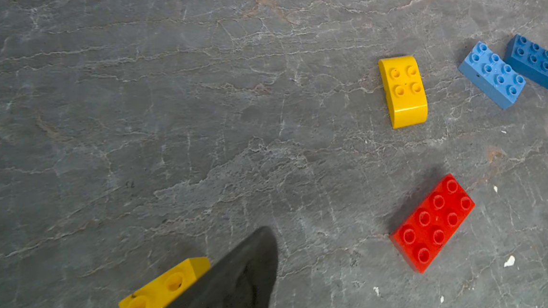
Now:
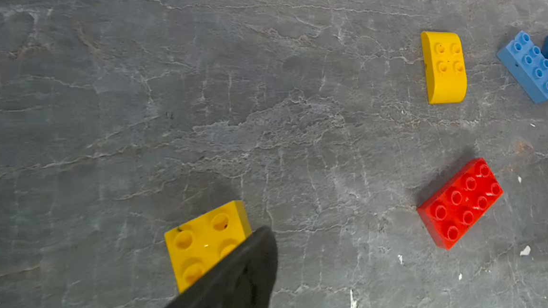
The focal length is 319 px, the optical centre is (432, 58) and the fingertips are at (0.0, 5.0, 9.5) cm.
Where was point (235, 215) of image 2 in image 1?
[191, 272]
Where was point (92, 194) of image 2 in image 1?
[55, 275]
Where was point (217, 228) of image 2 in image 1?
[171, 289]
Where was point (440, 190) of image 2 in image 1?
[409, 213]
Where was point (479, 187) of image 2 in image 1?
[448, 203]
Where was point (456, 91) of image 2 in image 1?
[417, 112]
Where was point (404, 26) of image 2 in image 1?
[360, 57]
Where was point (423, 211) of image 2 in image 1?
[394, 237]
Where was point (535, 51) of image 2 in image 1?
[495, 59]
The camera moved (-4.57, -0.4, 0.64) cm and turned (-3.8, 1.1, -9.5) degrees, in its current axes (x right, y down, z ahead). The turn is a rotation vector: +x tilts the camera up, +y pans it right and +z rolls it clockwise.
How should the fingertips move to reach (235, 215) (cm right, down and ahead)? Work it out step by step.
In image 1: (191, 272)
Lens distortion: small
Without the rotation = (191, 272) rotated by (3.8, -1.1, 9.5) degrees = (161, 204)
Parallax in x = 161 - 235 = -74 px
Pixels from centre = 161 - 432 = -271 px
Depth = (focal length * move right - pixels from centre * move ahead) / parallax = (319 * (-4.57) - (-271) * 0.64) / (-74) = (-1457.83 - (-173.44)) / (-74) = -1284.39 / (-74) = 17.4 cm
Right of the camera ≈ -10.7 cm
Down from the camera ≈ 8.1 cm
From the fingertips = (right, down, depth) - fingertips = (-10.7, 8.1, 17.4) - (0.0, 5.0, 9.5) = (-10.7, 3.1, 7.9) cm
Between the fingers? no
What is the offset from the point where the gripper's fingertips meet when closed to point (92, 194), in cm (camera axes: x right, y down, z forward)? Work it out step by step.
In image 1: (55, 275)
Lens distortion: small
Without the rotation = (55, 275) rotated by (3.8, -1.1, 9.5) degrees = (25, 186)
Parallax in x = 25 - 92 = -67 px
Pixels from centre = 25 - 432 = -407 px
Depth = (focal length * move right - pixels from centre * move ahead) / parallax = (319 * (-4.57) - (-407) * 0.64) / (-67) = (-1457.83 - (-260.48)) / (-67) = -1197.35 / (-67) = 17.9 cm
Right of the camera ≈ -19.2 cm
Down from the camera ≈ 7.2 cm
From the fingertips = (right, down, depth) - fingertips = (-19.2, 7.2, 17.9) - (0.0, 5.0, 9.5) = (-19.2, 2.2, 8.4) cm
Between the fingers? no
